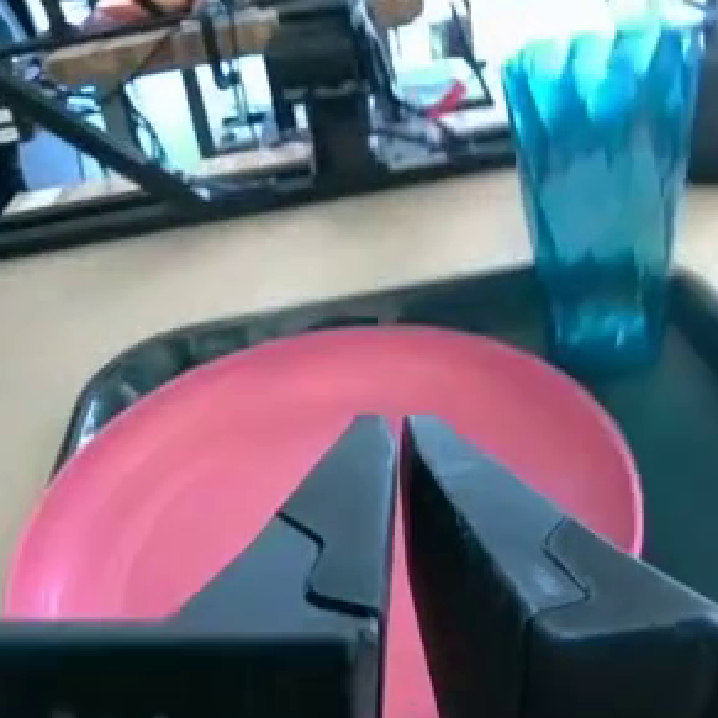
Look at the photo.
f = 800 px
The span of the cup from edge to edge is 75 millimeters.
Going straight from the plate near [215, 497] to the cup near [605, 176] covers 236 millimeters.
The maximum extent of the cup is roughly 170 millimeters.
